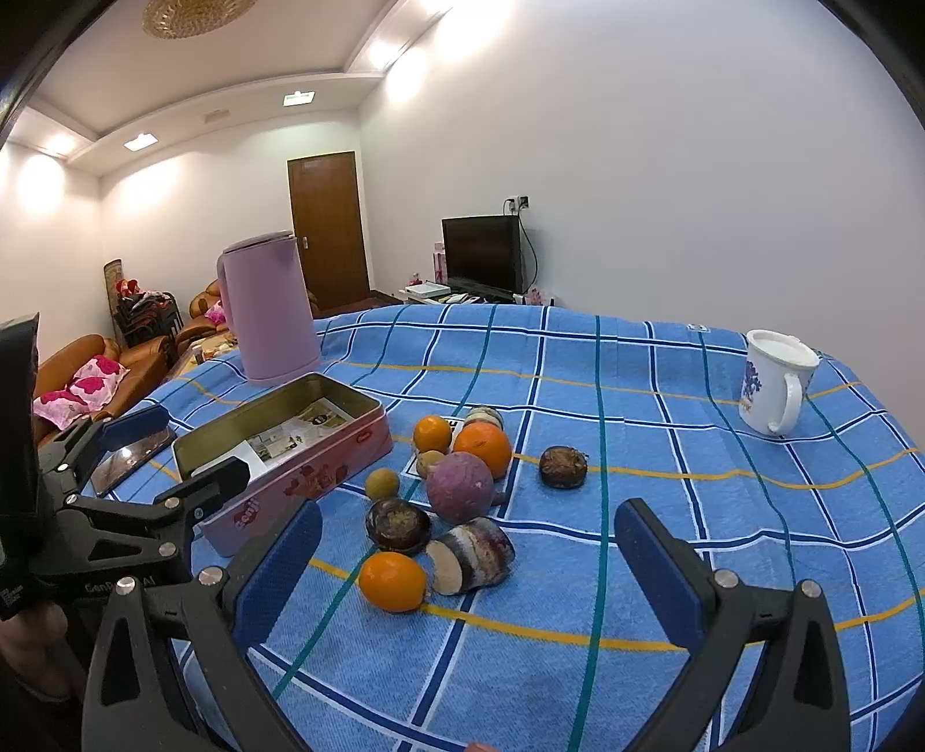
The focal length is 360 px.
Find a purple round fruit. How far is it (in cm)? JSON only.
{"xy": [460, 487], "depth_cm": 22.4}
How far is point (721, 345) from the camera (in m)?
0.390
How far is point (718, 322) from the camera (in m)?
1.084
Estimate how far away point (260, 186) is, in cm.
316.0
